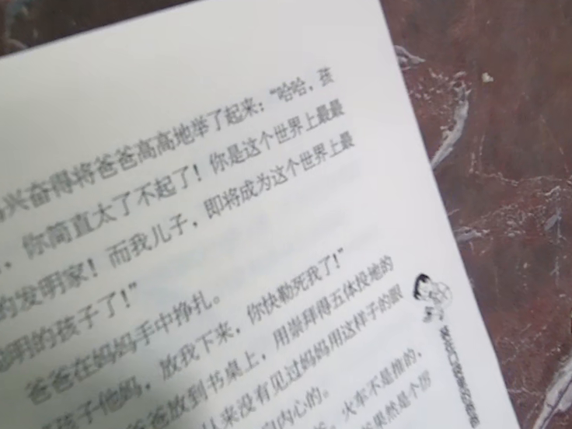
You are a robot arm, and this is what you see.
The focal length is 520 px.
point (364,358) distance to camera (centimeters):
13
point (199,229) depth (centimeters):
11
camera range to point (373,137) (centimeters):
14
